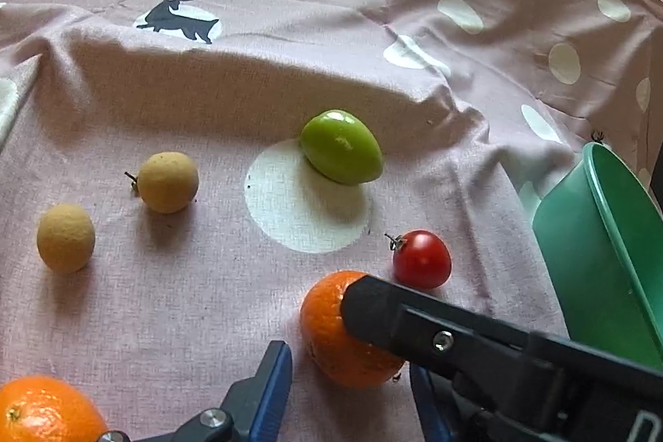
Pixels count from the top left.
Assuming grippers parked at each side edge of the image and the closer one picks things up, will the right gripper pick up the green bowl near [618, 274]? Yes
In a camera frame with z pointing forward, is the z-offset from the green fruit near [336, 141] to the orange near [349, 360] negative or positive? Negative
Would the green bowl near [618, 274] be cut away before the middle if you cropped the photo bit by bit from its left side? No
